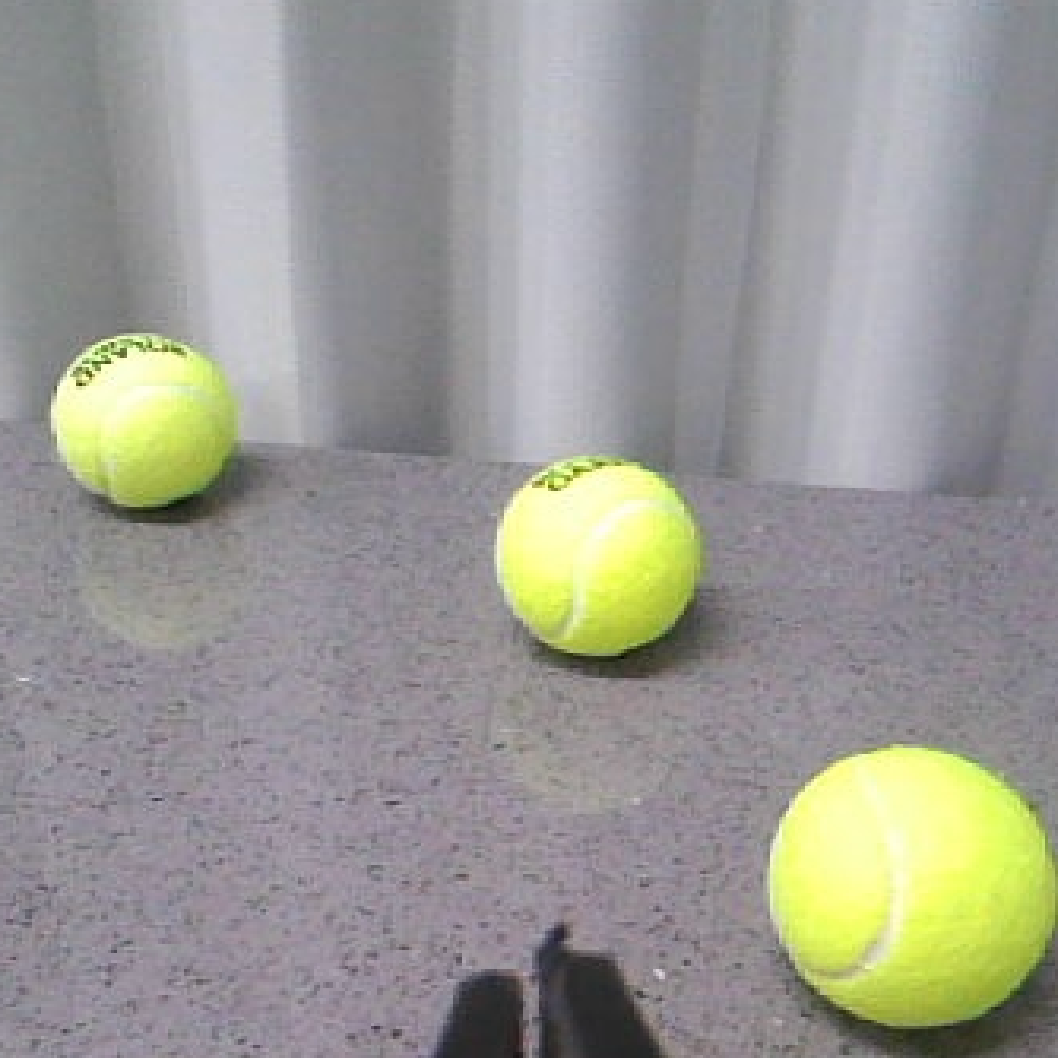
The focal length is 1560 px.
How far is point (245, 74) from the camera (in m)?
0.60
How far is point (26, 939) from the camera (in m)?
0.41
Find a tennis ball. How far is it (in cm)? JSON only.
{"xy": [913, 872], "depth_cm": 35.3}
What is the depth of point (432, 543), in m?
0.60
